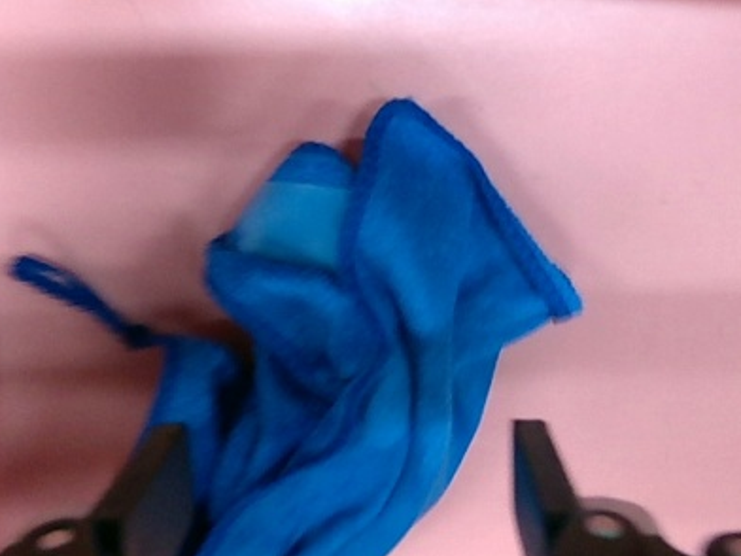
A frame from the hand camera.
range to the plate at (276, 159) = Can't see any plate.
